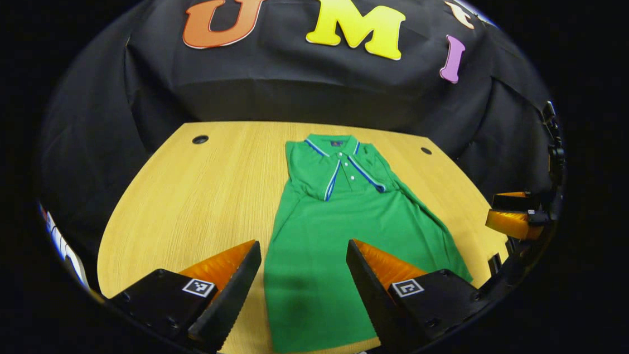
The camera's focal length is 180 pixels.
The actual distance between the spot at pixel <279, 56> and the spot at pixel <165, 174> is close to 19.3 inches.
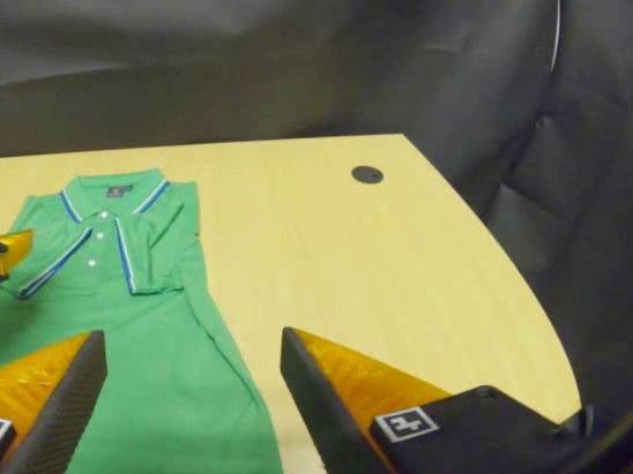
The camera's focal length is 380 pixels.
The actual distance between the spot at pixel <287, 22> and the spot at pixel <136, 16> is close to 9.9 inches.
